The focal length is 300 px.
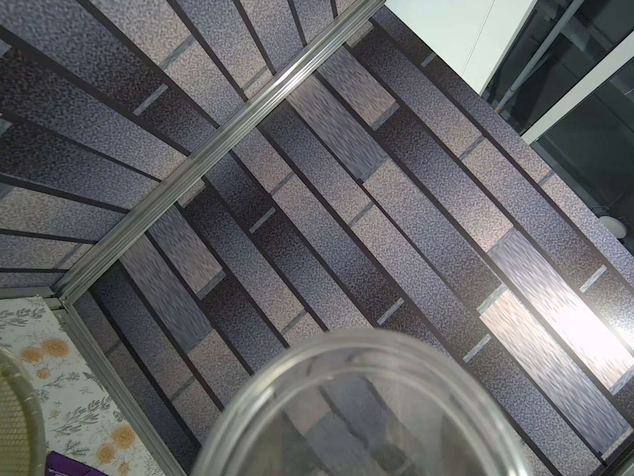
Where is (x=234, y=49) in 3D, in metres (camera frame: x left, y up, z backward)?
(0.147, 0.325, -0.583)

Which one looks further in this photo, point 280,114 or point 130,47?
point 280,114

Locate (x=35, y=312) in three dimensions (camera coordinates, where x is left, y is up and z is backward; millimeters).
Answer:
(514, -131, -632)

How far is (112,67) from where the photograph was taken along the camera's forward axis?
0.480 meters

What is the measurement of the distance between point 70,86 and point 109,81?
46 mm

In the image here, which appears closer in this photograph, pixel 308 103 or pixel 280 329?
pixel 280 329

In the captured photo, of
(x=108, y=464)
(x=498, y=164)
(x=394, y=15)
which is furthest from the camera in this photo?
(x=394, y=15)

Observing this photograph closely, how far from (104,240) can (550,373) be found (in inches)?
38.29

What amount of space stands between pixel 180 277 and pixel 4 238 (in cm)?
27.0

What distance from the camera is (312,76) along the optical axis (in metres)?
0.703

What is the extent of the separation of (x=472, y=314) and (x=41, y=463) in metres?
0.608

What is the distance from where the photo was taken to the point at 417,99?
0.643 metres

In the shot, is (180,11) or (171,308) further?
(171,308)

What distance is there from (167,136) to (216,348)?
1.369ft

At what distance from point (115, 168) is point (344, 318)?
1.671 feet

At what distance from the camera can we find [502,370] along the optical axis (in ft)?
1.815

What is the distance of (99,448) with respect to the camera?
1.764 ft

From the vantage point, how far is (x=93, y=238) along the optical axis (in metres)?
0.708

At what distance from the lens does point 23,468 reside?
0.727 feet

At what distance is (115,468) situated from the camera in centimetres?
53.1

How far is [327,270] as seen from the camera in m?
0.643

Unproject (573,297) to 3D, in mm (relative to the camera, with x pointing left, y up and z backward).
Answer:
(-518, -113, -539)

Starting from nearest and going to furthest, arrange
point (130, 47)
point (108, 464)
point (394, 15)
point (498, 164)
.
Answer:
point (130, 47)
point (108, 464)
point (498, 164)
point (394, 15)
